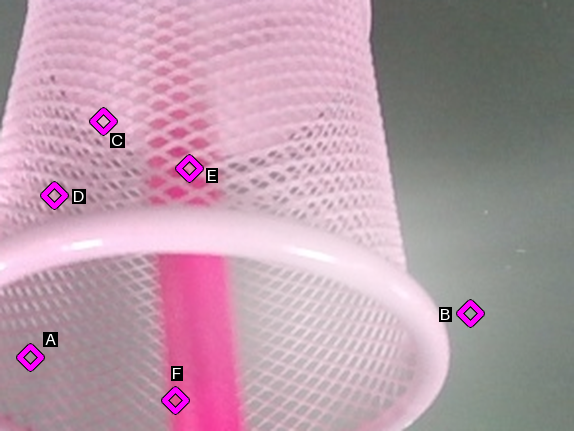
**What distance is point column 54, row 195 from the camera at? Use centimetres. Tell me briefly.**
Estimated at 11.4 centimeters.

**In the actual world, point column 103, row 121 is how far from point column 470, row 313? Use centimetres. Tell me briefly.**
I'd say 20.9 centimeters.

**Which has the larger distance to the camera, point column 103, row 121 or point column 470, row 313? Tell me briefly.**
Point column 470, row 313, it's more distant.

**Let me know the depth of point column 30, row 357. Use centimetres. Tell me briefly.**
15.2 centimeters from the camera.

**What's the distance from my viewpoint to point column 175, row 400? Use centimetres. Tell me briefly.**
About 12.6 centimeters.

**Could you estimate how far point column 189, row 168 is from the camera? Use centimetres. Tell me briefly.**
11.2 centimeters, roughly.

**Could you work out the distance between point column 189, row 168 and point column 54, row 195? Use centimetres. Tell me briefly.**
Around 2.1 centimeters, point to point.

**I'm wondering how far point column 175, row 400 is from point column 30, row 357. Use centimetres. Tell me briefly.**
Looks like 4.3 centimeters.

